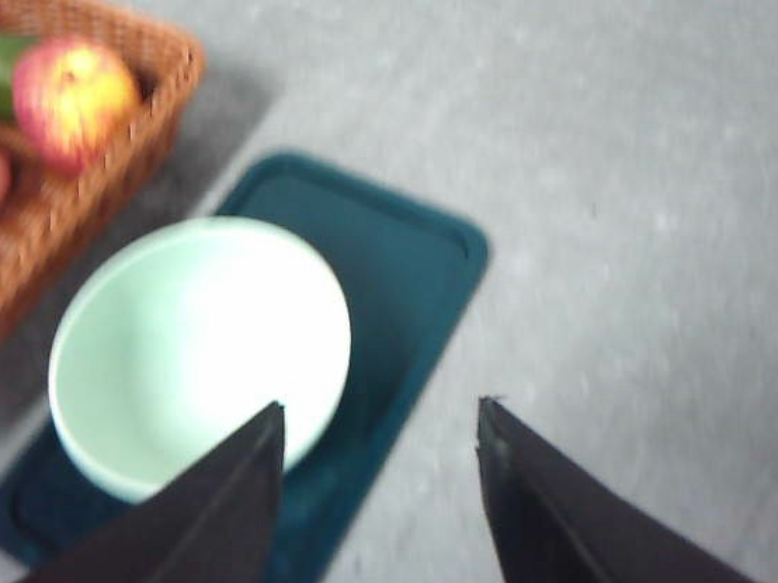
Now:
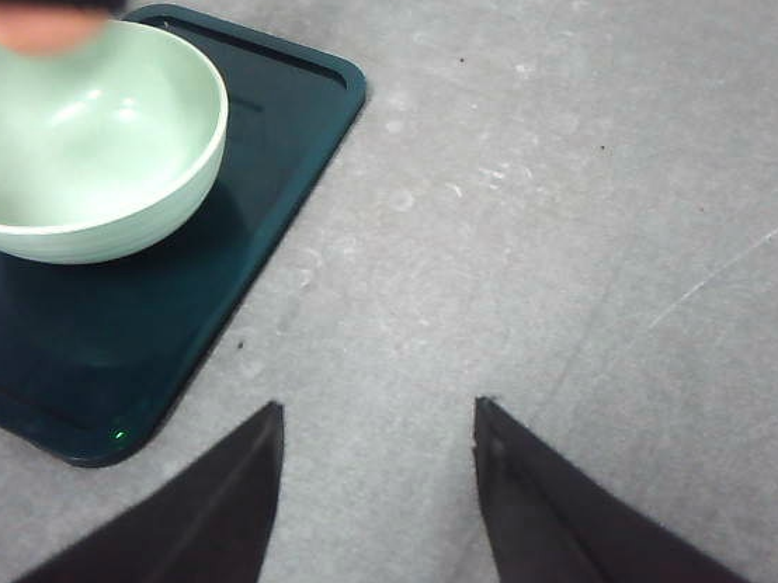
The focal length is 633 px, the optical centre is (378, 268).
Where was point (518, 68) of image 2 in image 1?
[658, 217]
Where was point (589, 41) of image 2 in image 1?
[741, 180]
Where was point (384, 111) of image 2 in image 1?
[507, 275]
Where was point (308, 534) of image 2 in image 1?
out of view
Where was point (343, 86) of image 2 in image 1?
[464, 253]
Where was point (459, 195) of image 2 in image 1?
[588, 391]
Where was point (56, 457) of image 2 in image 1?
out of view
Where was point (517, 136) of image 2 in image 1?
[654, 313]
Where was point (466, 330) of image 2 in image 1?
hidden
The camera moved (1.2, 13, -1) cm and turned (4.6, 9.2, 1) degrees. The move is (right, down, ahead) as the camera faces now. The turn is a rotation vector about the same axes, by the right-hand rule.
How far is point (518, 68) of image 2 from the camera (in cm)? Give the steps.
Match in image 1: (658, 217)
Lens distortion: small
Corrected for the turn = (658, 217) rotated by (-4.6, -9.2, -1) degrees = (542, 266)
Shift in y = 266 − 68 = 198 px
Pixels from centre = 266 − 268 = -2 px
Depth = (focal length × move down − pixels from centre × move ahead) ÷ shift = (633 × 13 − (-2) × (-1)) ÷ 198 = (8229 − 2) ÷ 198 = 8227 ÷ 198 = 41.6 cm
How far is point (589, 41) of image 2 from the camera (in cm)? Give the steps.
Match in image 1: (741, 180)
Lens distortion: small
Corrected for the turn = (741, 180) rotated by (-4.6, -9.2, -1) degrees = (613, 231)
Shift in y = 231 − 41 = 190 px
Pixels from centre = 231 − 268 = -37 px
Depth = (focal length × move down − pixels from centre × move ahead) ÷ shift = (633 × 13 − (-37) × (-1)) ÷ 190 = (8229 − 37) ÷ 190 = 8192 ÷ 190 = 43.1 cm
